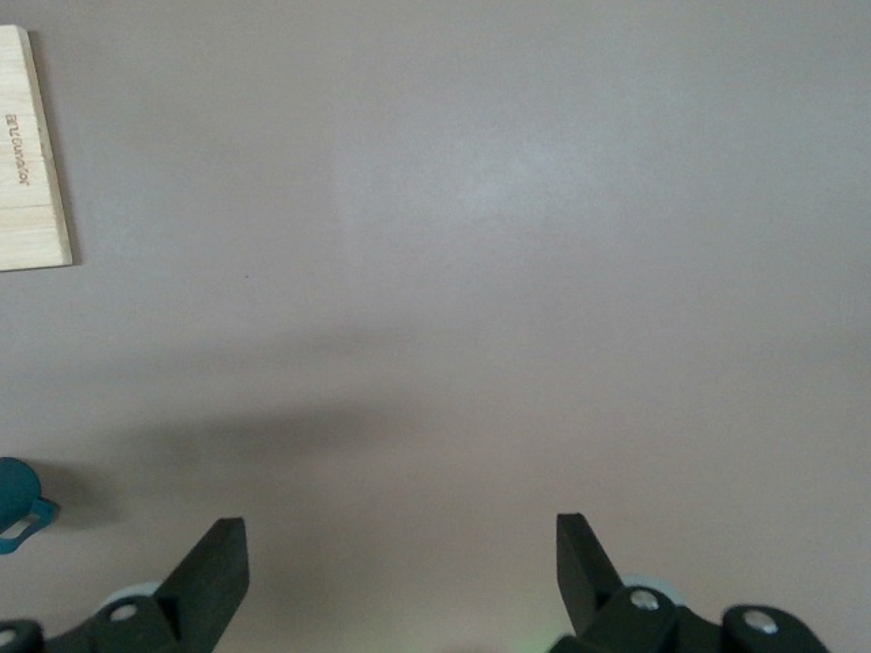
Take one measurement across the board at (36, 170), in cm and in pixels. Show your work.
Actual span ≈ 19.9 cm
Opposite edges: (36, 72), (36, 267)
Apparent span = 267 − 72 = 195 px
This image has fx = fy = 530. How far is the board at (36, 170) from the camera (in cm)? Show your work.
Depth = focal length × actual span ÷ apparent span = 530 × 19.9 ÷ 195 = 54.1 cm
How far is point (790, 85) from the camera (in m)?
0.577
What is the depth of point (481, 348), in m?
0.607
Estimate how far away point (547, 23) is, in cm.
55.7
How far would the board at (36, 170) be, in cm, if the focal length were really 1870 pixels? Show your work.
Depth = focal length × actual span ÷ apparent span = 1870 × 19.9 ÷ 195 = 190.8 cm
